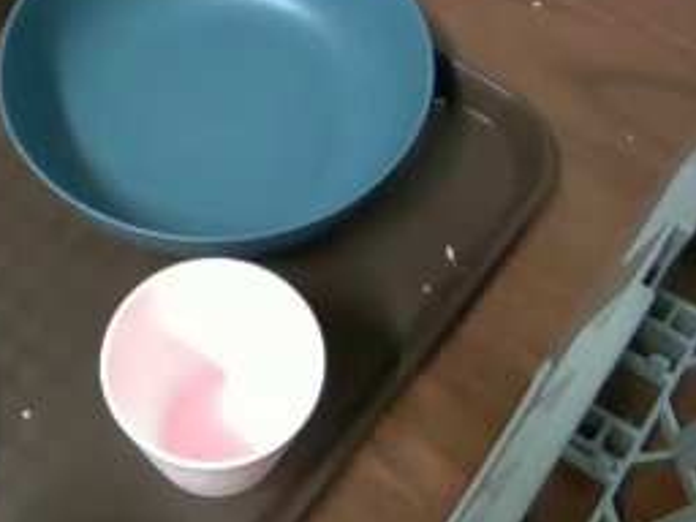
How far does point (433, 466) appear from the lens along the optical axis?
0.38 m

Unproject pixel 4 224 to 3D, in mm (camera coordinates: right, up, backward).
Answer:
(-165, 18, -407)

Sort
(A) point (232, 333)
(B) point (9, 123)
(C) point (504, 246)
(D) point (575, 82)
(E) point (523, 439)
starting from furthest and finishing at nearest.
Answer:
(D) point (575, 82), (C) point (504, 246), (B) point (9, 123), (A) point (232, 333), (E) point (523, 439)

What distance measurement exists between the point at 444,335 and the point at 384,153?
0.09m

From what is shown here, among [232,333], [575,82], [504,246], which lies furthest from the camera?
[575,82]

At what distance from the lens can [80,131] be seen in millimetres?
432

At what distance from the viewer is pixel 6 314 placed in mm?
384

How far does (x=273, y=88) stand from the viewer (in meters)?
0.46

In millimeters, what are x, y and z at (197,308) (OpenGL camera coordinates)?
(-57, -18, -328)

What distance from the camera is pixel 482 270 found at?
1.357 ft

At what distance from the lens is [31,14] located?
0.42 m

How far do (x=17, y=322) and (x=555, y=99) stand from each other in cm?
29.3

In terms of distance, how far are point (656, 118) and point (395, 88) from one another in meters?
0.14

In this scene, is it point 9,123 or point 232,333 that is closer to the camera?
point 232,333

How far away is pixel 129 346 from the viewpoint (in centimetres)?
31.1

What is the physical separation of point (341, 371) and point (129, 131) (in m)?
0.16

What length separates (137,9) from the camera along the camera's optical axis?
458 millimetres

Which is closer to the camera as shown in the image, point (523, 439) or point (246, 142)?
point (523, 439)

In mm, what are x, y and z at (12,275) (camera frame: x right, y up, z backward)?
(-156, -7, -394)

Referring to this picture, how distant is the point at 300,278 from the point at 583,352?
14.3cm

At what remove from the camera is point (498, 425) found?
388 millimetres

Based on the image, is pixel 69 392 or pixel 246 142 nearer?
pixel 69 392

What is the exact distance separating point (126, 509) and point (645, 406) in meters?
0.22
